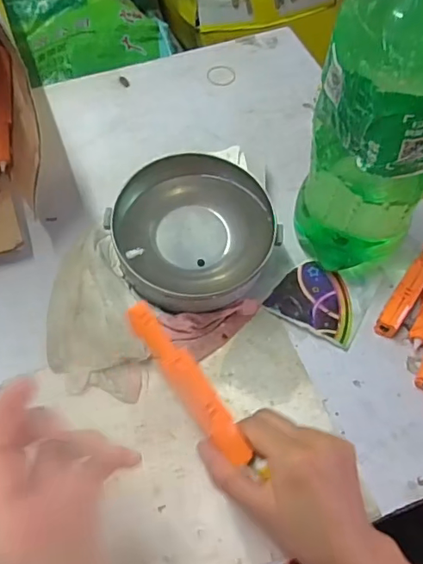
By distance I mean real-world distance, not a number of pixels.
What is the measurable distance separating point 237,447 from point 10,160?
36.1 centimetres

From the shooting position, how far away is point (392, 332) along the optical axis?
47.1 centimetres

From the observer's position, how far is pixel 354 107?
357 mm

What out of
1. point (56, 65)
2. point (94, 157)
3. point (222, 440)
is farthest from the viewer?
point (56, 65)

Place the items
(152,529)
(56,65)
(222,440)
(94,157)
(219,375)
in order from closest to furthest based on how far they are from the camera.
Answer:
(222,440) → (152,529) → (219,375) → (94,157) → (56,65)

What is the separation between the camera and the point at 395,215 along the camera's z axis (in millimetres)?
427

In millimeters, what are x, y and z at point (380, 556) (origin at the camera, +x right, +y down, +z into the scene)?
(104, 170, 319)

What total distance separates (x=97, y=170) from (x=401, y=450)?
1.362 ft

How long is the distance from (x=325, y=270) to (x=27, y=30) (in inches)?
21.59

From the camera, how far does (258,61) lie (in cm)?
67.3

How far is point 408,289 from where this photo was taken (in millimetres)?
477

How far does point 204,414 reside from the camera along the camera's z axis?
32.6 centimetres

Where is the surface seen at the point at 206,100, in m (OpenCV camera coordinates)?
(-0.007, -0.223, 0.641)

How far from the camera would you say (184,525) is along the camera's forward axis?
0.395 m

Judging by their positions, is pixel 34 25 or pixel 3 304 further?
pixel 34 25

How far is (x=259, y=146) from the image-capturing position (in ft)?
2.005

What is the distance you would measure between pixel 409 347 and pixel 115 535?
0.295 m

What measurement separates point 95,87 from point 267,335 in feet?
1.277

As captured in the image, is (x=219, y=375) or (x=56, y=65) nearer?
(x=219, y=375)

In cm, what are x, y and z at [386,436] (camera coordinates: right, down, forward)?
(14.4, 12.9, 43.0)

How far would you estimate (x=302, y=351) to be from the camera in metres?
0.468

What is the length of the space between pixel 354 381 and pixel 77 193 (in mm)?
345

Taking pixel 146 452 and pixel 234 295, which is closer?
pixel 146 452
